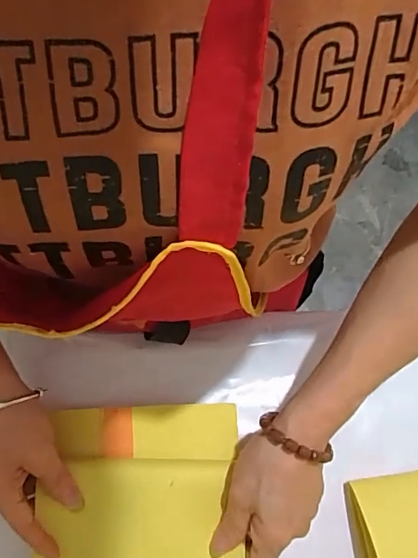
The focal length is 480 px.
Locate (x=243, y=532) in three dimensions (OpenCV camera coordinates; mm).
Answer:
(25, 181, 331)

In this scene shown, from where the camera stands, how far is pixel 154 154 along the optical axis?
7.09 inches

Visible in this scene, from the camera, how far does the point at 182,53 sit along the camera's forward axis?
0.540 feet

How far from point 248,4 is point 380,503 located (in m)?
0.360

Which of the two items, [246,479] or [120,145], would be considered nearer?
[120,145]

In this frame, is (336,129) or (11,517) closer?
(336,129)

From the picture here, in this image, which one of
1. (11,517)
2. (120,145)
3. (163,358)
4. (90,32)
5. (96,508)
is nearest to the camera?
(90,32)

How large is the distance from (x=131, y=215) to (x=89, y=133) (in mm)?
36

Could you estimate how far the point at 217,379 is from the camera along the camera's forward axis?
0.419m

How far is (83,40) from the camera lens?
0.158m

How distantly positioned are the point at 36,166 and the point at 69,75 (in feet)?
0.112

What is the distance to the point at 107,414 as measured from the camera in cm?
38.1

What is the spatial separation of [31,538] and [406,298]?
0.301 metres

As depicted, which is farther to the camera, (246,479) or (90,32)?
(246,479)

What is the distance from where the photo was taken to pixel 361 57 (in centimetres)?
17.1

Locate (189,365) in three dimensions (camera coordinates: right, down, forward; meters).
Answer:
(-0.018, 0.079, 0.429)

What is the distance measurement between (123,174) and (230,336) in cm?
27.5

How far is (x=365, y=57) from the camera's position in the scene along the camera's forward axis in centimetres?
17.1

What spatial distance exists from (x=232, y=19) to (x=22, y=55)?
6.8cm

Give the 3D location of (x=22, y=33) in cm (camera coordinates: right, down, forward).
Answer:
(-6.0, -7.8, 15.7)

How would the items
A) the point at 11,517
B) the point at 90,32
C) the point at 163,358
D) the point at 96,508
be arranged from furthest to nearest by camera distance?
1. the point at 163,358
2. the point at 96,508
3. the point at 11,517
4. the point at 90,32

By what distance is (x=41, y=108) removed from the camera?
0.545ft

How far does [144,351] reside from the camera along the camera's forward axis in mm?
433
